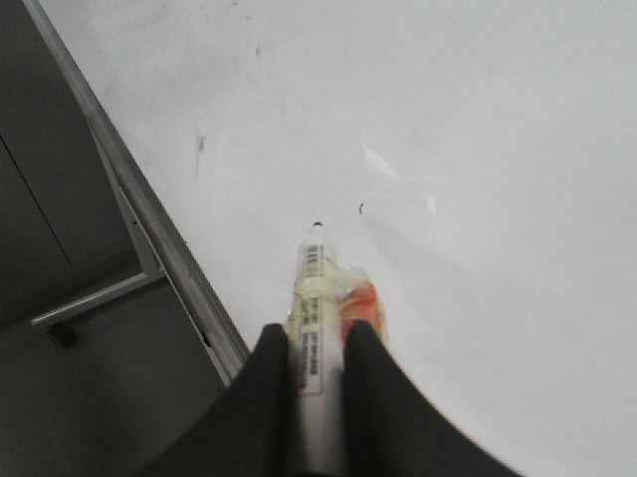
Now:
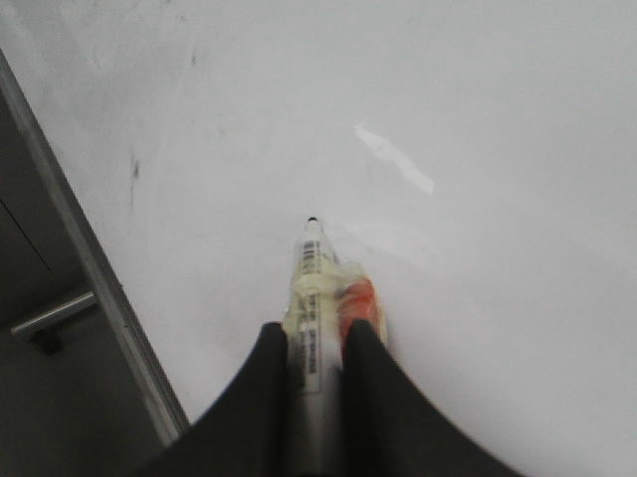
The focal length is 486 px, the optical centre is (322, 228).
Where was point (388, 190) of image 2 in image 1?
[428, 149]
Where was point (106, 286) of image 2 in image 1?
[171, 241]
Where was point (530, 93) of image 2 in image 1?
[545, 70]
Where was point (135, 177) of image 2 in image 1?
[200, 150]
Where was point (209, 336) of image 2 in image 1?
[268, 277]
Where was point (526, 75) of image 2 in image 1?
[541, 55]
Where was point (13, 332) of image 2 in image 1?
[33, 322]
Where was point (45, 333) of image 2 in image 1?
[62, 326]
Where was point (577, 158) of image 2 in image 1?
[580, 117]
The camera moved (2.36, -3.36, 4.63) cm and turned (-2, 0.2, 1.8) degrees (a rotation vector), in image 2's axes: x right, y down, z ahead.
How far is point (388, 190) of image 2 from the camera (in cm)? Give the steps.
Match in image 1: (428, 149)
Lens distortion: small
Corrected for the turn = (428, 149) rotated by (2, -0.2, -1.8) degrees = (424, 128)
Disparity in y = 128 - 190 = -62 px
Pixels from centre = 128 - 228 = -100 px
Depth = (focal length * move down - pixels from centre * move ahead) / disparity = (486 * (-3.36) - (-100) * 4.63) / (-62) = (-1632.96 - (-463)) / (-62) = -1169.96 / (-62) = 18.9 cm
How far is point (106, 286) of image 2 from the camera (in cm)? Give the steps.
Match in image 1: (171, 241)
Lens distortion: small
Corrected for the turn = (171, 241) rotated by (2, -0.2, -1.8) degrees = (169, 229)
Disparity in x = 169 - 106 = 63 px
Pixels from centre = 169 - 322 = -153 px
Depth = (focal length * move right - pixels from centre * move ahead) / disparity = (486 * 2.36 - (-153) * 4.63) / 63 = (1146.96 - (-708.39)) / 63 = 1855.35 / 63 = 29.4 cm
